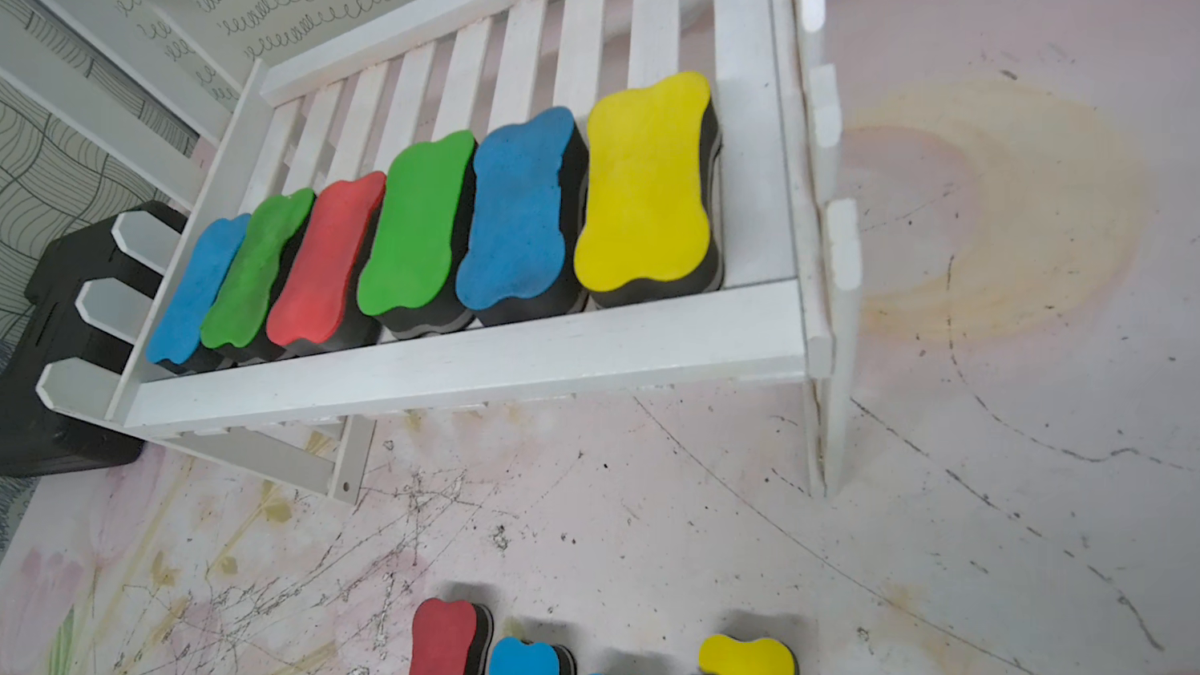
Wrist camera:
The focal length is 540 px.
[request] 3.1 inches wide hole, the yellow-topped shelf eraser near (647, 253) pass or not
[a] Yes
[b] No
[reply] [a] Yes
[request] Which is nearer in depth, the yellow-topped shelf eraser near (647, 253) or the red eraser near (449, 631)?
[a] the yellow-topped shelf eraser
[b] the red eraser
[reply] [a] the yellow-topped shelf eraser
[request] How far do you reckon the yellow-topped shelf eraser near (647, 253) is from the red eraser near (449, 631)?
[a] 8.4 inches
[b] 2.0 inches
[c] 1.0 inches
[d] 4.1 inches
[reply] [a] 8.4 inches
